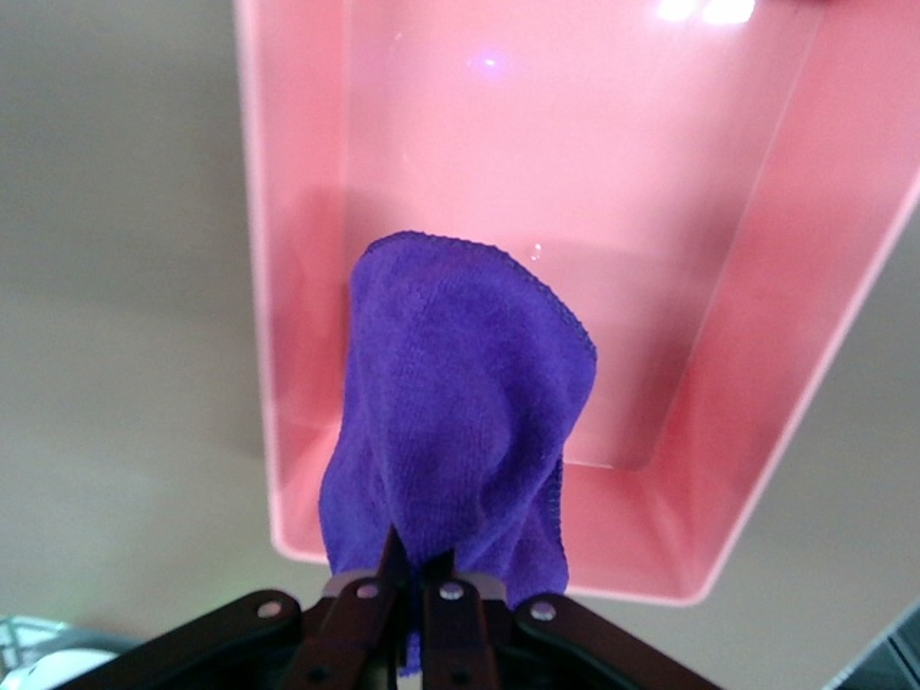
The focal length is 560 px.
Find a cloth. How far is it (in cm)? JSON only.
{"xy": [470, 365], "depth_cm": 15.0}
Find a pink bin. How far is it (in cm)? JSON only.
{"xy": [700, 166], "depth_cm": 29.7}
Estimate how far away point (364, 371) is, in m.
0.165
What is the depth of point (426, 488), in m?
0.137
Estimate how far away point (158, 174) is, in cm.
31.2
